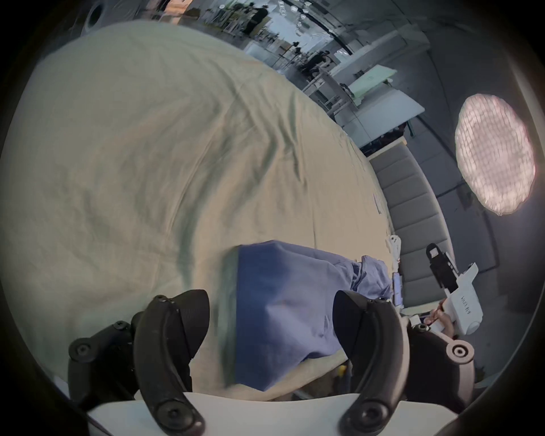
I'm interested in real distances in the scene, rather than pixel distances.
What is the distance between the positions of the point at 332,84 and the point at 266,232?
131.90 inches

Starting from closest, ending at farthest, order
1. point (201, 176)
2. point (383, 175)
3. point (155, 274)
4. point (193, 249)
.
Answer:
point (155, 274)
point (193, 249)
point (201, 176)
point (383, 175)

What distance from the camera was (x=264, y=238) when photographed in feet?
0.639

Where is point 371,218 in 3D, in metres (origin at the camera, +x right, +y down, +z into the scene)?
(0.391, 0.001, 0.562)

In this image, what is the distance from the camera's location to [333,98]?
11.612 feet

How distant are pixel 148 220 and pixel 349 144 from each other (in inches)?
40.48

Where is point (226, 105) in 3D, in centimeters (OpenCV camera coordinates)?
(-8.5, -20.8, 24.3)

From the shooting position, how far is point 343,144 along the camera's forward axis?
0.708 m

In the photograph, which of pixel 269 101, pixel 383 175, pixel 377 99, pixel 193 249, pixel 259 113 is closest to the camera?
pixel 193 249

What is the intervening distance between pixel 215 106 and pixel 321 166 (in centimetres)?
28.7

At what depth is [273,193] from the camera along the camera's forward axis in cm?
23.4

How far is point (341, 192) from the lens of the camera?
42.0cm

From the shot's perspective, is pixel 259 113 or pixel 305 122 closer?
pixel 259 113

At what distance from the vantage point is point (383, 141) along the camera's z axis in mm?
2319

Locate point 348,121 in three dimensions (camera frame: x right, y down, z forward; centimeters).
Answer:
(171.6, -221.9, 299.4)

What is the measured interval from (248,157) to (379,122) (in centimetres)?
328.8

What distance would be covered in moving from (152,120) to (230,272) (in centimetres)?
21.0

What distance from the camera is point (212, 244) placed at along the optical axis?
0.150m

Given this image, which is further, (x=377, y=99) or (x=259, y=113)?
(x=377, y=99)

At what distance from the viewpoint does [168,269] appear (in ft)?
0.375

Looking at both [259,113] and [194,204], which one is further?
[259,113]

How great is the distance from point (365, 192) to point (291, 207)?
54.7 centimetres

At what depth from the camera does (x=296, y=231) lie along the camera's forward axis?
0.778 feet
